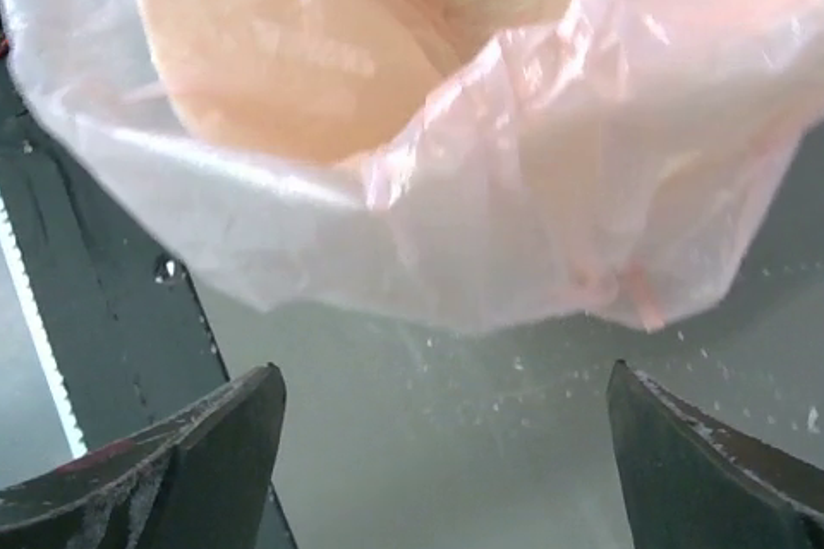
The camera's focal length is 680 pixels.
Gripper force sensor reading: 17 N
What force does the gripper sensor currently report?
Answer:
17 N
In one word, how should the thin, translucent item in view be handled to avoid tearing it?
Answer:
Gently
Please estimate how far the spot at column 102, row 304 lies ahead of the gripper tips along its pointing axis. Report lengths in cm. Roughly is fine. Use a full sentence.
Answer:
In the gripper's forward direction, the gap from the tips to the spot at column 102, row 304 measures 21cm.
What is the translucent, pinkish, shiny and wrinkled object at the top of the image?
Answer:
A plastic bag
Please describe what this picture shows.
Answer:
A translucent plastic bag with tan or peach-coloured contents is seen above a grey surface, with two dark gripper fingers at the bottom of the view.
